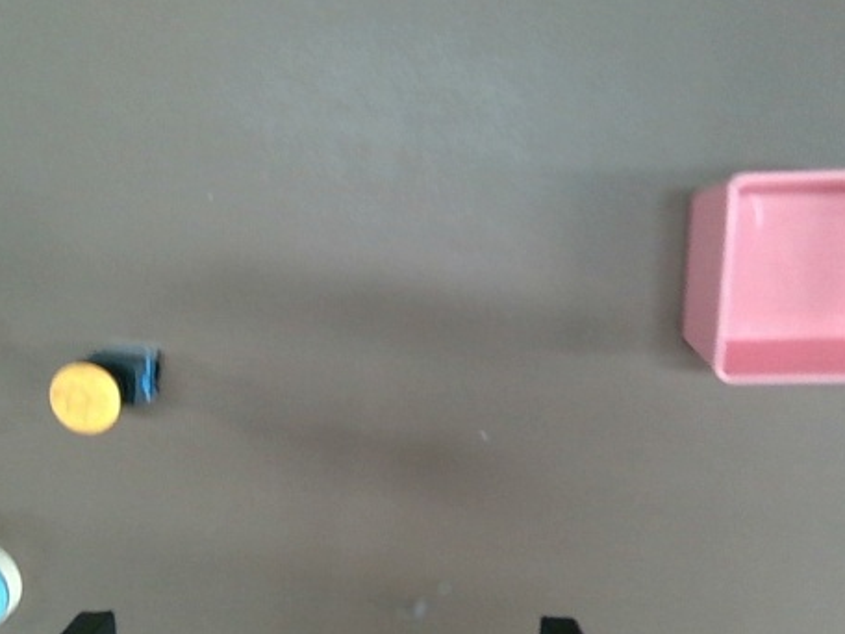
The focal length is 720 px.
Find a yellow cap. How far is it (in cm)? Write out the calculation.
Position in the image: (84, 393)
Edge pixels: (86, 362), (86, 432)
Span in pixels = 432 − 362 = 70 px
Real span ≈ 3.9 cm
Distance from the camera = focal length × real span / span in pixels = 720 × 3.9 / 70 = 40.1 cm
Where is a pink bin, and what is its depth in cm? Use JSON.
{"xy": [829, 277], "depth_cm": 43.6}
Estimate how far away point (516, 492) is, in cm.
47.9
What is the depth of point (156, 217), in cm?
44.4
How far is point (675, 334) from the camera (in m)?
0.450
